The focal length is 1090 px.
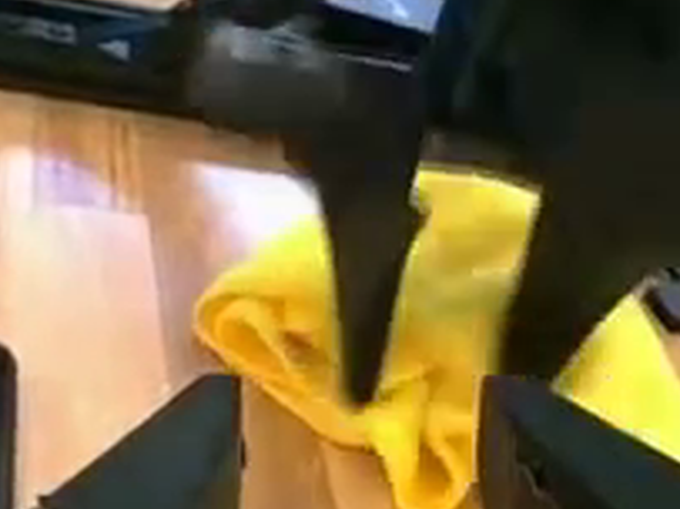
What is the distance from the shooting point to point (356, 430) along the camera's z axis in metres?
0.334

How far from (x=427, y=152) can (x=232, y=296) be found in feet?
0.300

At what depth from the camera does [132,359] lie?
33.3 centimetres

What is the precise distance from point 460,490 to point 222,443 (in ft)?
0.828

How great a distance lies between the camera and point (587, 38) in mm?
247

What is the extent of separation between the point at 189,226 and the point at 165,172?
38 mm

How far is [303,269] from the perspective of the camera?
0.332 meters

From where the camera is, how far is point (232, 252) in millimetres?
395

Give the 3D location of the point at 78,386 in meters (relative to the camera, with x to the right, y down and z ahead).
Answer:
(-0.077, 0.039, 0.315)

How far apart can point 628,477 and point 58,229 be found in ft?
1.039

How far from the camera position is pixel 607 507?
7.8cm

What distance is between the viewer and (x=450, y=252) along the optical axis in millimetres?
329

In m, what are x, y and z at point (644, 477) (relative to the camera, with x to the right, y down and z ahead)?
(0.023, 0.017, 0.083)

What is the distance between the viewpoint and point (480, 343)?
0.323 metres

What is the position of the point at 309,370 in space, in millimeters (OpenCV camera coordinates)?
(-10, 35, 334)

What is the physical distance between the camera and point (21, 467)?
28.3 cm

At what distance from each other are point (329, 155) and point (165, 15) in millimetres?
240

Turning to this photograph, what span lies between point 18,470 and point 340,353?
0.093m
